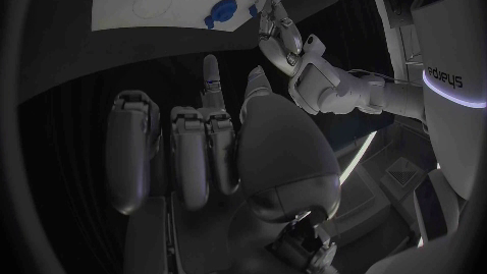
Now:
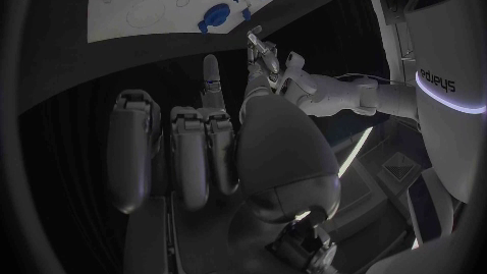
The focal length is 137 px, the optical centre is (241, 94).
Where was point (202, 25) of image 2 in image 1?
[208, 21]
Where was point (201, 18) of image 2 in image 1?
[207, 13]
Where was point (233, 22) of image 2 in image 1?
[240, 19]
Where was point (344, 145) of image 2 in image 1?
[348, 149]
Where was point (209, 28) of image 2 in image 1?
[215, 23]
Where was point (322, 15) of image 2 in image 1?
[327, 18]
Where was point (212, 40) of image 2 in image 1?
[218, 37]
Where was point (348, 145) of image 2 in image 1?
[352, 149]
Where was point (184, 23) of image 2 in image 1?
[191, 18]
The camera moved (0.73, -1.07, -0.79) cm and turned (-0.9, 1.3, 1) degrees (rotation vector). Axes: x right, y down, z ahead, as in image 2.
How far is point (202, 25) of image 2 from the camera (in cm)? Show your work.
Match in image 1: (208, 21)
Lens distortion: too large to triangulate
Depth ≈ 29.0 cm
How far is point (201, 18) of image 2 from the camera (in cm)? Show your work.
Match in image 1: (207, 13)
Lens distortion: too large to triangulate
Depth ≈ 27.9 cm
